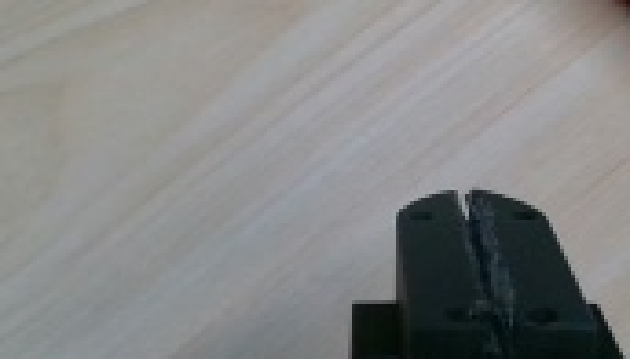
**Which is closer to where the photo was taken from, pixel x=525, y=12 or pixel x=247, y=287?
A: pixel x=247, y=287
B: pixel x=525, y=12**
A

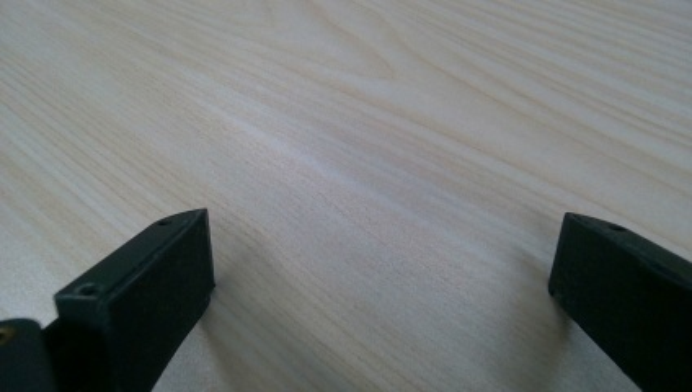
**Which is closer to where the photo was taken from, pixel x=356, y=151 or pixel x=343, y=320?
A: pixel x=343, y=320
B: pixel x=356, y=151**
A

